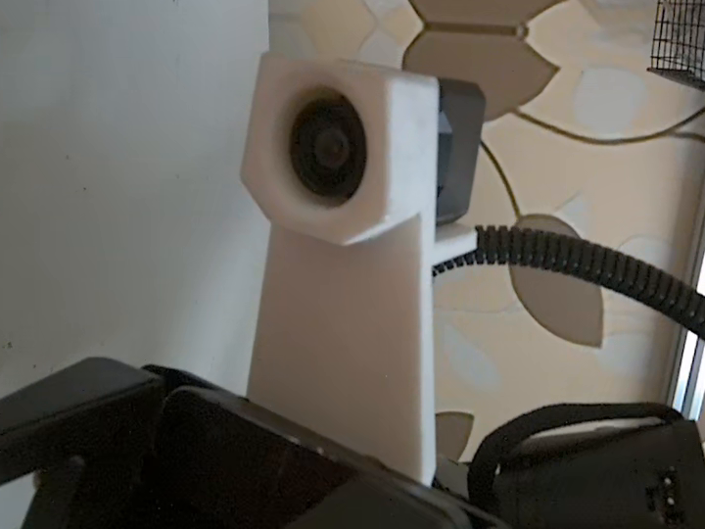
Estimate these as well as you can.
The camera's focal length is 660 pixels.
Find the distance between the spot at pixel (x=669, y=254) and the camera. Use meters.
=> 0.60 m
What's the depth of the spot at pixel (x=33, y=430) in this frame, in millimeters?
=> 119 mm
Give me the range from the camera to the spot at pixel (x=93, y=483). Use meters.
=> 0.13 m
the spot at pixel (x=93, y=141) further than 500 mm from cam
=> no
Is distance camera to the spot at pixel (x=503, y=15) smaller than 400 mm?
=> no
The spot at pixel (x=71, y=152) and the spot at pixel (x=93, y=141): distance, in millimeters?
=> 15 mm
